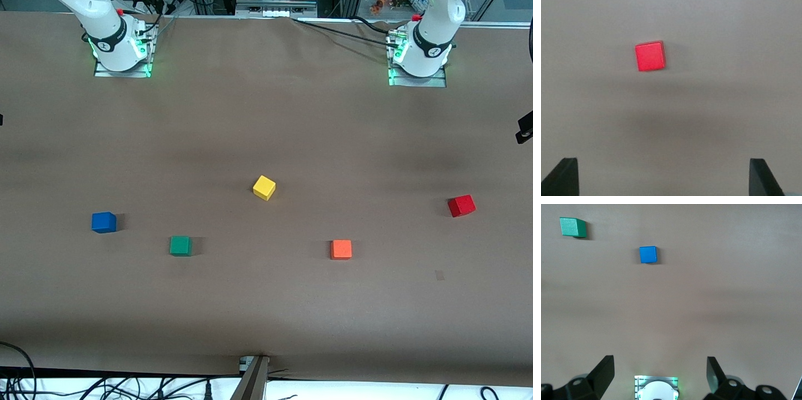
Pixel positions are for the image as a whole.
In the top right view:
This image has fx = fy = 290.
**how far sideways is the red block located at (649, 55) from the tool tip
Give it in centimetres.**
5.2 centimetres left

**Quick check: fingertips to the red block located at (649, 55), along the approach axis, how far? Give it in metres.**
0.379 metres

